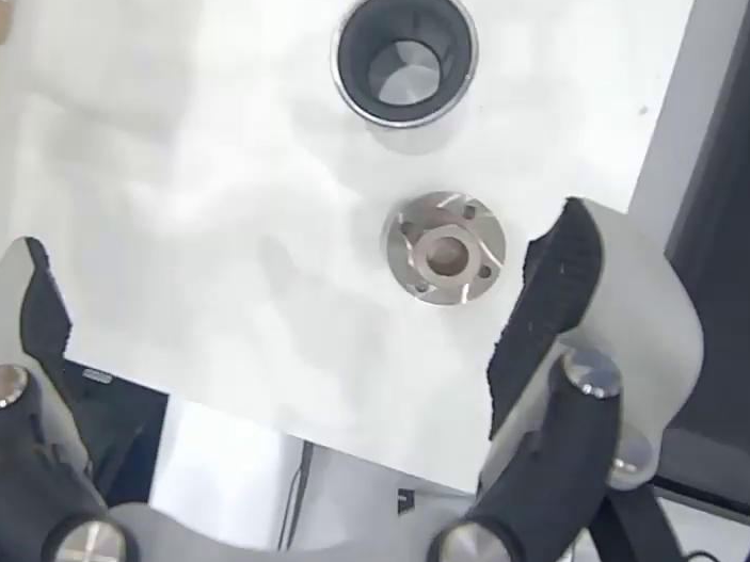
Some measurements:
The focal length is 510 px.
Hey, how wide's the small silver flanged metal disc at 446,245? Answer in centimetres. 5.8
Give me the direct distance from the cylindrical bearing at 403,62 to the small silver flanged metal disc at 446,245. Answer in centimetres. 9.0
